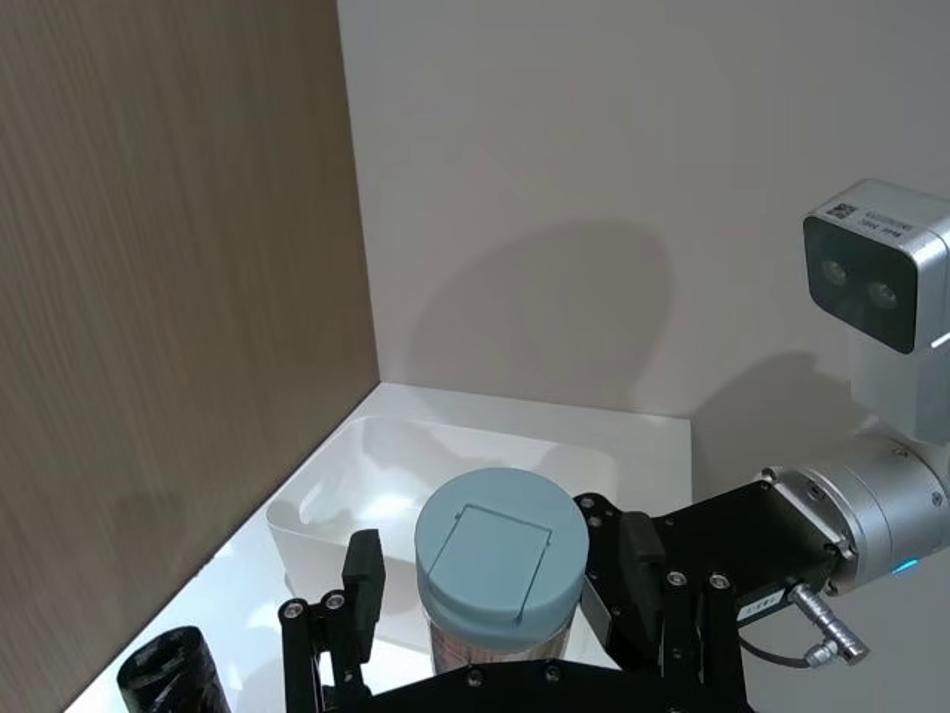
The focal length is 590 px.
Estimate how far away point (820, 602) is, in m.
0.213
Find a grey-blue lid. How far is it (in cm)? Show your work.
Pixel: (499, 534)
Edge pixels: (501, 468), (501, 649)
Span in pixels = 649 − 468 = 181 px
Real span ≈ 5.3 cm
Distance from the camera = focal length × real span / span in pixels = 590 × 5.3 / 181 = 17.3 cm
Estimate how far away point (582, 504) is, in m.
0.248
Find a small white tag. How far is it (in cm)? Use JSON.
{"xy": [766, 602], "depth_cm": 21.9}
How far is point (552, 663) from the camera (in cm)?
13.8
